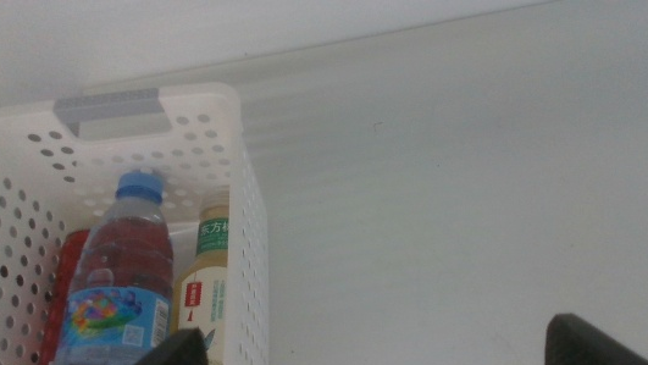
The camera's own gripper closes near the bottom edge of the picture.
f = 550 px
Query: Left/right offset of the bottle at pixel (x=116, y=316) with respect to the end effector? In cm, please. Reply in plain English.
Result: From here, 16.1 centimeters to the left.
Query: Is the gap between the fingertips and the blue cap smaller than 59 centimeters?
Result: Yes.
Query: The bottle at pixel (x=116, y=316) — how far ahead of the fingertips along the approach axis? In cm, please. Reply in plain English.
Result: 20.4 centimeters.
